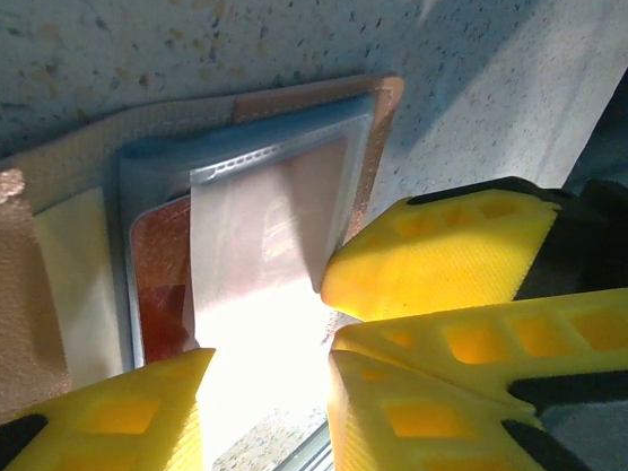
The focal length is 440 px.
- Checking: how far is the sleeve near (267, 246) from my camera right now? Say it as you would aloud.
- ten centimetres
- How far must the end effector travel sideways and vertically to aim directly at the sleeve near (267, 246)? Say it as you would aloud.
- zero centimetres left / two centimetres up
